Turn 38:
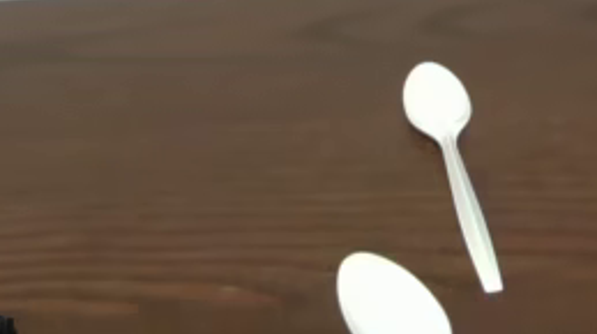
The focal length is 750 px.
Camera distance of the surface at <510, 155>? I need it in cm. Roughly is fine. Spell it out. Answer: Thirty-nine centimetres
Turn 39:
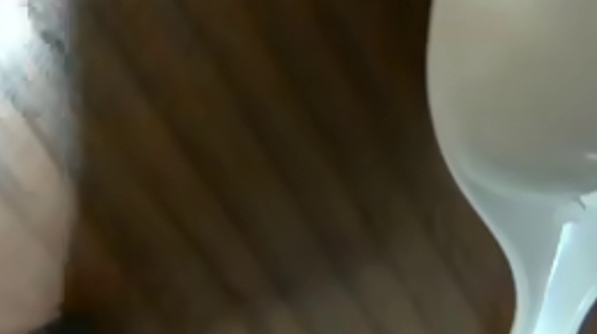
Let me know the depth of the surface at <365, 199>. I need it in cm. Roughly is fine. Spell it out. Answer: Eight centimetres
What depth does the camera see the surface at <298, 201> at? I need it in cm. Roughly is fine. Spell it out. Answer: Eight centimetres
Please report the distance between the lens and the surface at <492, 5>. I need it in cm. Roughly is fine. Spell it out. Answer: Seven centimetres
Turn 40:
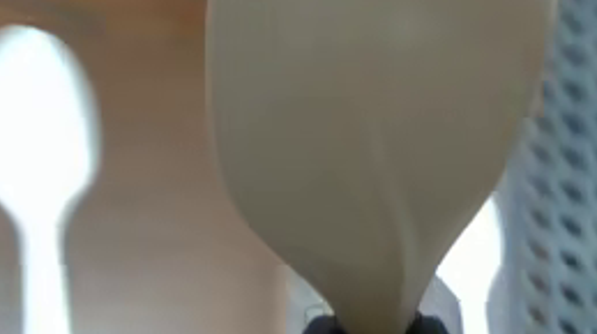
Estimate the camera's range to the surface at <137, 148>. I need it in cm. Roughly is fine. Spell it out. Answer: Twenty-eight centimetres
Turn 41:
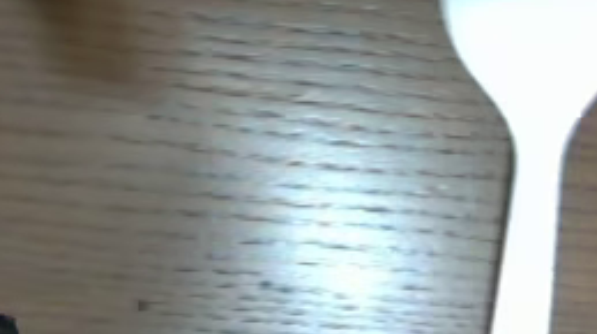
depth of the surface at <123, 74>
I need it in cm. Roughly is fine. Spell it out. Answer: Thirteen centimetres
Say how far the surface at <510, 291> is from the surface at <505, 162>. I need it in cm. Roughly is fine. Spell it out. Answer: Three centimetres
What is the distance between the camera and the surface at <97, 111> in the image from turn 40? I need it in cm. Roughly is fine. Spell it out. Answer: Twenty-seven centimetres
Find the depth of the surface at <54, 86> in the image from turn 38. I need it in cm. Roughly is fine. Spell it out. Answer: Fifty-one centimetres
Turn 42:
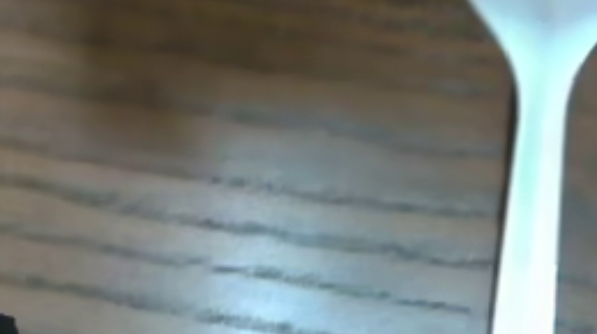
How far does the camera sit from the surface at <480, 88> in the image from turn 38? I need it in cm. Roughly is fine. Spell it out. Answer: Forty-four centimetres
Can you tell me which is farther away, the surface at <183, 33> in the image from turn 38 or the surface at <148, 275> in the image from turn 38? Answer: The surface at <183, 33> in the image from turn 38
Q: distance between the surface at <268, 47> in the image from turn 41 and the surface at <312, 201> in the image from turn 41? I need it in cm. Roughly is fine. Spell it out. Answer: Three centimetres
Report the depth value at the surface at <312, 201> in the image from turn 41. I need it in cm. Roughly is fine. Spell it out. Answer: Fourteen centimetres
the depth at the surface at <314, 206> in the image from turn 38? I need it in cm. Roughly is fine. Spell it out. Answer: Thirty-eight centimetres
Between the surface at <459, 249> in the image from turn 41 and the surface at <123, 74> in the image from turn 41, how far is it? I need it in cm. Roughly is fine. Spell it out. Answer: Seven centimetres
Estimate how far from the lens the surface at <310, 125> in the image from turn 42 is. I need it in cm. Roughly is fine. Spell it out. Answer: Fourteen centimetres
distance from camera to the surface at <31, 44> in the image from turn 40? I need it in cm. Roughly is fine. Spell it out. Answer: Twenty-six centimetres
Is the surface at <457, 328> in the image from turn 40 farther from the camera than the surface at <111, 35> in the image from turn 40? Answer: Yes
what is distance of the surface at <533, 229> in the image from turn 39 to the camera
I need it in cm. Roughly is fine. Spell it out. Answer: Eight centimetres
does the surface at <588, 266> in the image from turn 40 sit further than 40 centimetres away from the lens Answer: No
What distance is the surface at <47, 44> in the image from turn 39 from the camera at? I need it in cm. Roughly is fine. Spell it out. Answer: Eight centimetres
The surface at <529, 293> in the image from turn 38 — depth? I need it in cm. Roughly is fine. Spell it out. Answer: Thirty-two centimetres
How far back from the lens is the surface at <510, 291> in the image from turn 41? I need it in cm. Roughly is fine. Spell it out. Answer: Fifteen centimetres
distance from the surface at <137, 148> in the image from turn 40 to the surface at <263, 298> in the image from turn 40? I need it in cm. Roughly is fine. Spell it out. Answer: Eight centimetres
